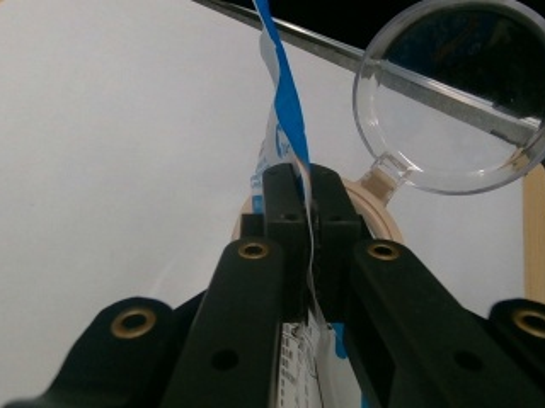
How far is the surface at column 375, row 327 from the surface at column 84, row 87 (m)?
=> approx. 0.310 meters
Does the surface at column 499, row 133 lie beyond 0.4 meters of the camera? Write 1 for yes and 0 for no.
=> 0
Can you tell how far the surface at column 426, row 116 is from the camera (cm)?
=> approx. 16.3 centimeters
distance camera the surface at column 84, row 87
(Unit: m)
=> approx. 0.297 meters
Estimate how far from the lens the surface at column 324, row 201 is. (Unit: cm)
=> approx. 9.7 centimeters
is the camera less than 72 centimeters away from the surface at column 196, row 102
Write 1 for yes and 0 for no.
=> 1
